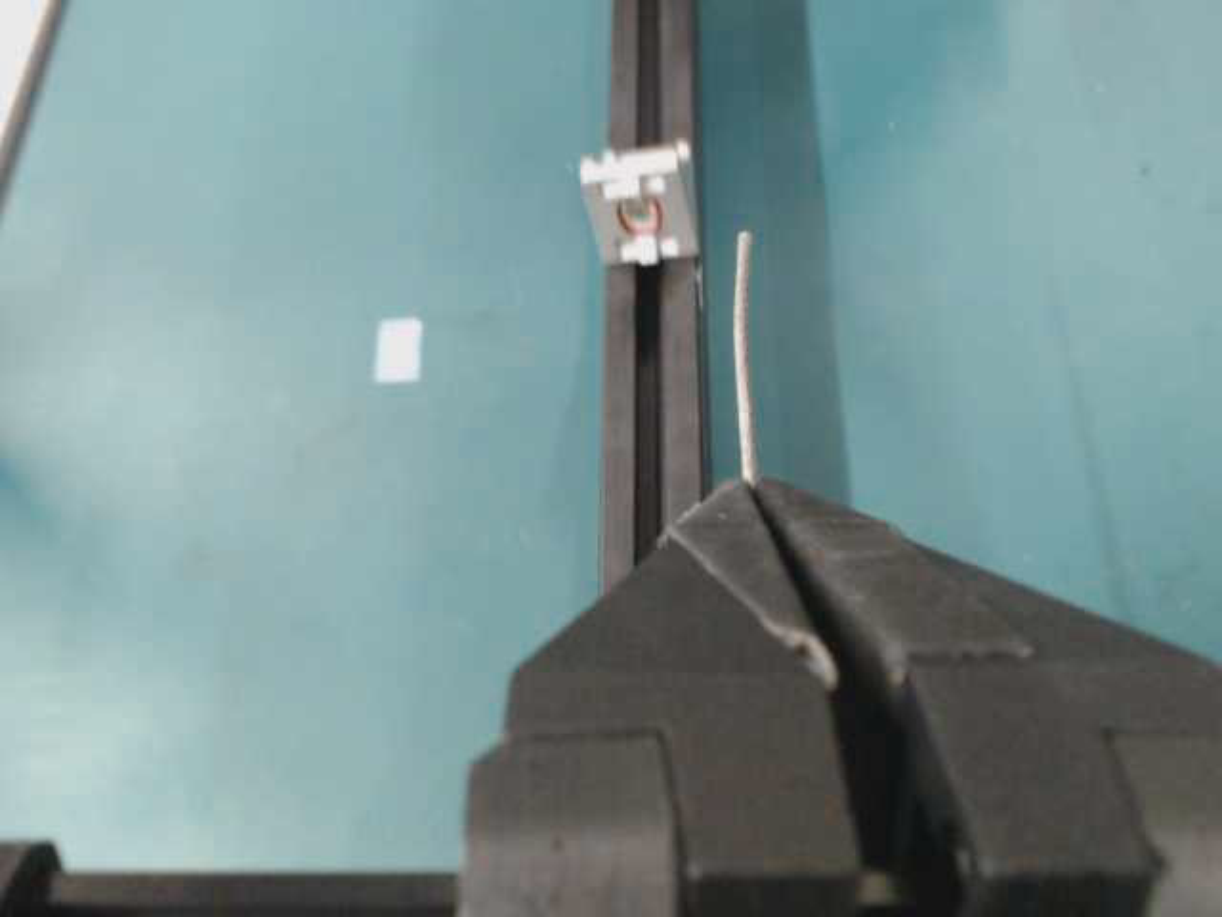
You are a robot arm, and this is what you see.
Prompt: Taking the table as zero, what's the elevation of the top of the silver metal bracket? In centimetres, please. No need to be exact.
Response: Approximately 6 cm

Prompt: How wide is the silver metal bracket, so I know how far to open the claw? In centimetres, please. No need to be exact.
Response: Approximately 2 cm

